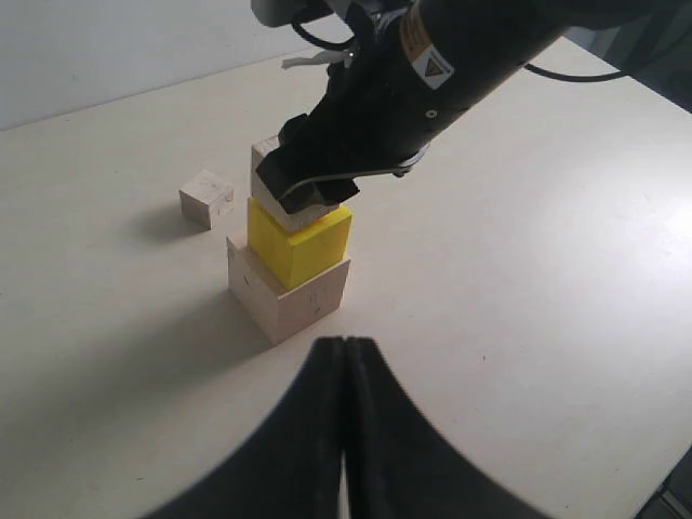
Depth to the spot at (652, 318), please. 0.57 m.
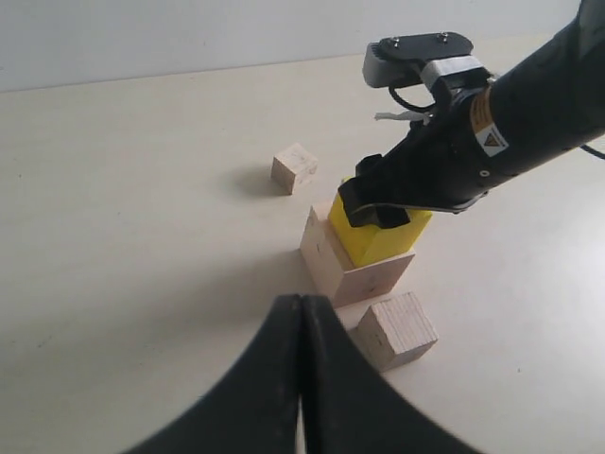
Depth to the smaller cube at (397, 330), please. 0.42 m.
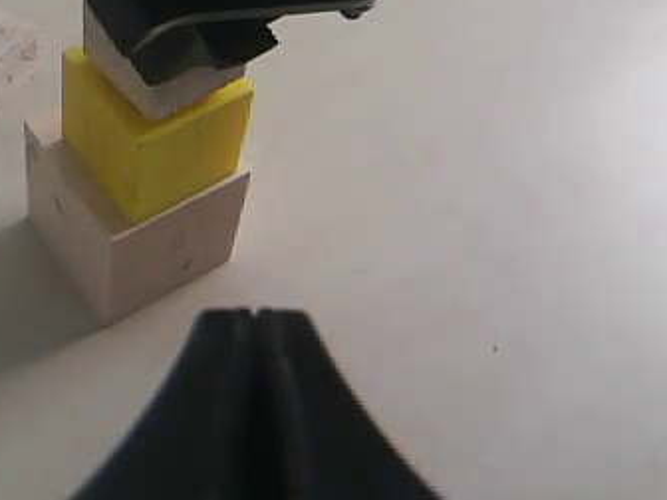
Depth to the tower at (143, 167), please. 0.40 m.
